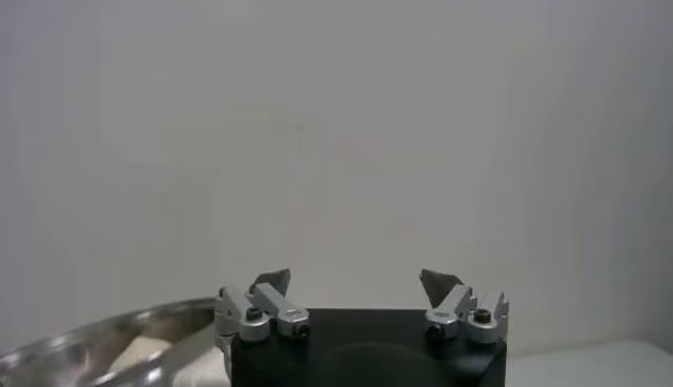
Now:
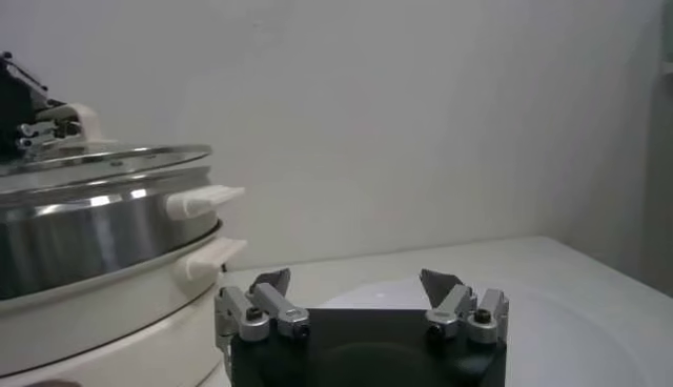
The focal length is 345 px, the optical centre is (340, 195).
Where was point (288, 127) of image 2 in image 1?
[321, 232]
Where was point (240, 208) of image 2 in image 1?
hidden
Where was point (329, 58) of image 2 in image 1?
[359, 157]
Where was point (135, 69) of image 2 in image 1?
[167, 184]
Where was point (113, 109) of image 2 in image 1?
[146, 224]
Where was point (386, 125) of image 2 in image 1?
[428, 223]
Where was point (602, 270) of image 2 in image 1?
out of view
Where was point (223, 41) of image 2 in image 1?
[250, 150]
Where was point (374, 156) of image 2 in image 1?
[418, 257]
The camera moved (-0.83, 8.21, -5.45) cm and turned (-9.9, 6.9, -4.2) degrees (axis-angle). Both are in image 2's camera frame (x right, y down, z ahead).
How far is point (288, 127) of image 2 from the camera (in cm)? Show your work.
Match in image 1: (321, 232)
Lens distortion: small
With the camera's turn undone = (321, 232) rotated by (9.9, -6.9, 4.2) degrees = (278, 169)
Shift in y = 169 - 127 = 42 px
Pixels from centre = 169 - 195 = -26 px
Depth = (focal length * move down - pixels from centre * move ahead) / shift = (345 * 8.21 - (-26) * (-5.45)) / 42 = (2832.45 - 141.7) / 42 = 2690.75 / 42 = 64.1 cm
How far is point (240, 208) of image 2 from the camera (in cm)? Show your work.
Match in image 1: hidden, so can't triangulate
Depth: about 67.5 cm
